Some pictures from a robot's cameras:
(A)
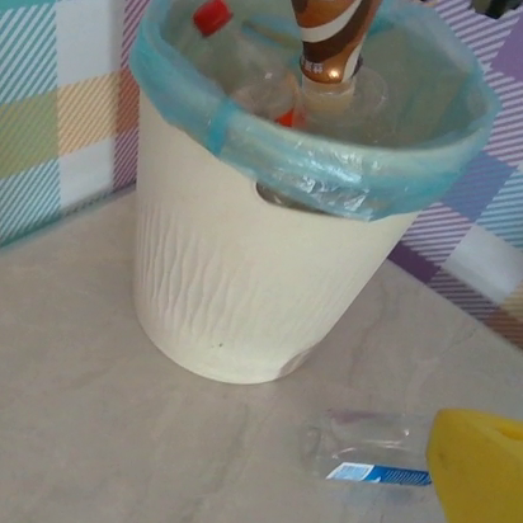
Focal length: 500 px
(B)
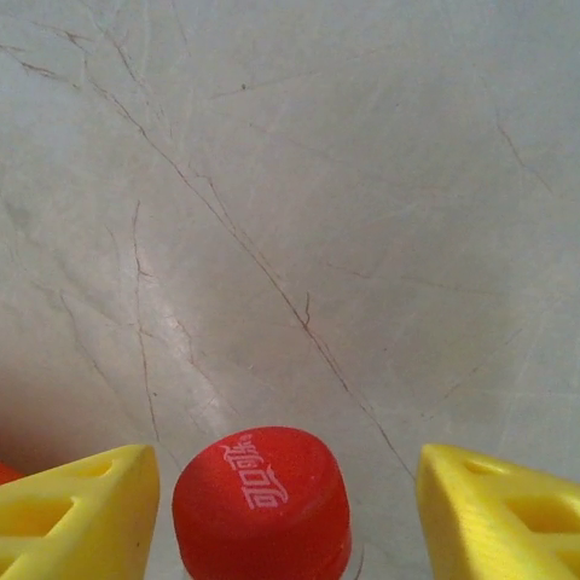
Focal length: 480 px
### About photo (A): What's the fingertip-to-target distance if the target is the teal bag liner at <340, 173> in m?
0.221m.

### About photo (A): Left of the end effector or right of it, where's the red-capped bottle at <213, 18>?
Right.

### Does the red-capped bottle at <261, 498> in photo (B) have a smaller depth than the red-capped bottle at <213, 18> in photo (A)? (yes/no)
Yes.

